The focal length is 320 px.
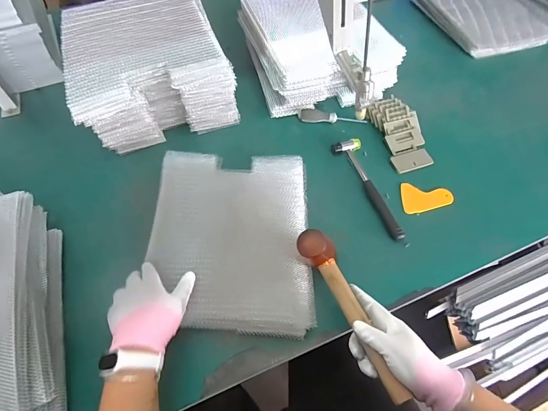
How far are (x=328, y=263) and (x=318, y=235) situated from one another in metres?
0.049

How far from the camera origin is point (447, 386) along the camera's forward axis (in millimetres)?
367

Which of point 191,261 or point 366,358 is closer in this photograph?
point 366,358

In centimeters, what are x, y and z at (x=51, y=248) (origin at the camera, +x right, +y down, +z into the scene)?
(-37.4, 7.2, 53.2)

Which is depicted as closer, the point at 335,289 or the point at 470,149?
the point at 335,289

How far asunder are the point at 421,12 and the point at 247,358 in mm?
1105

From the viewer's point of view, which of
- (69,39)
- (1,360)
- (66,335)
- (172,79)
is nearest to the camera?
(1,360)

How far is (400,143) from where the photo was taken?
696mm

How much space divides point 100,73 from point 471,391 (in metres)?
0.720

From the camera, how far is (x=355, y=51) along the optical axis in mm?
702

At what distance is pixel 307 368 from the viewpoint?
65.8 centimetres

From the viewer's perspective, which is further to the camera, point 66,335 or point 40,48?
point 40,48

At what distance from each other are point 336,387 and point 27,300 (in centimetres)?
53.2

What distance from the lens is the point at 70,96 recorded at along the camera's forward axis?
0.530m

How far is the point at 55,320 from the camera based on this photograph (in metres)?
0.481

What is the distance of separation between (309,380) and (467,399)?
0.352 meters

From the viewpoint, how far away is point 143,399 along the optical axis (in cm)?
35.7

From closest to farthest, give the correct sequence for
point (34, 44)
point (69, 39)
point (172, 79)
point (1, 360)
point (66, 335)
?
point (1, 360)
point (66, 335)
point (172, 79)
point (69, 39)
point (34, 44)

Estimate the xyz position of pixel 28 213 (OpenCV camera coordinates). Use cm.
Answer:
(-37.9, 1.3, 48.8)

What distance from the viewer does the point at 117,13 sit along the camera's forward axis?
66.5cm

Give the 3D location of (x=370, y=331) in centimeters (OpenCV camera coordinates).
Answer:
(12.6, 16.5, 41.3)

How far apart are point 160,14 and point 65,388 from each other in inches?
26.86

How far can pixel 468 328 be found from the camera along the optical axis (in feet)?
2.087
